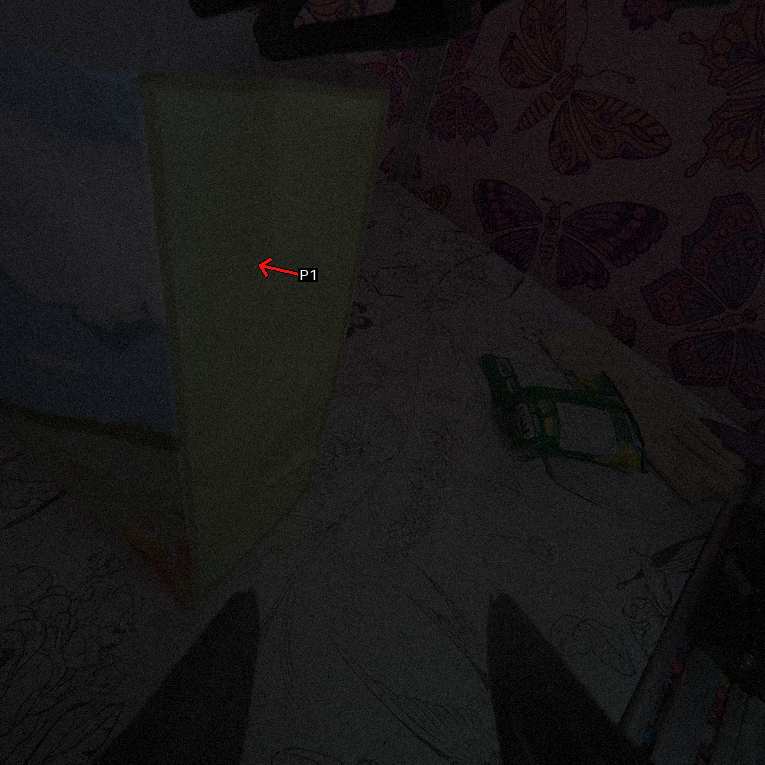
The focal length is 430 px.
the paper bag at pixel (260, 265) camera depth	165 millimeters
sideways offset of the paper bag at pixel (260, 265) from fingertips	44 millimeters to the left
